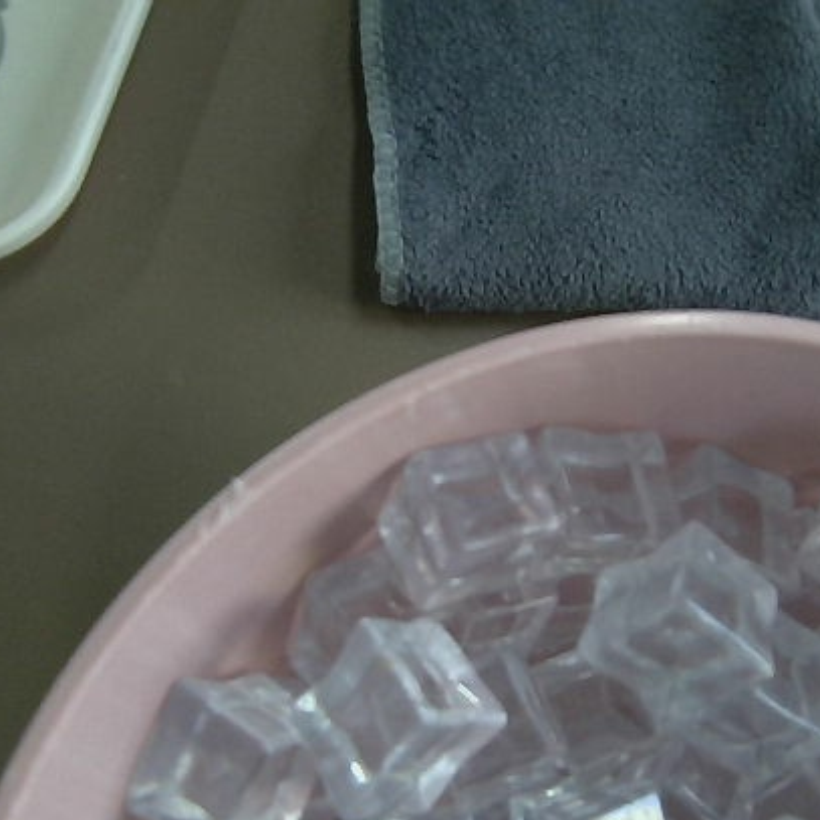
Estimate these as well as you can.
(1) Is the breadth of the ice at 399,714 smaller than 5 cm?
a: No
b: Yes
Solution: b: Yes
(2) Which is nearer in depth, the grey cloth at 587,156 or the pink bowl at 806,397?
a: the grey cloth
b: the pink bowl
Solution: b: the pink bowl
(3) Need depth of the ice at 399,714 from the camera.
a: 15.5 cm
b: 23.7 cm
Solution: a: 15.5 cm
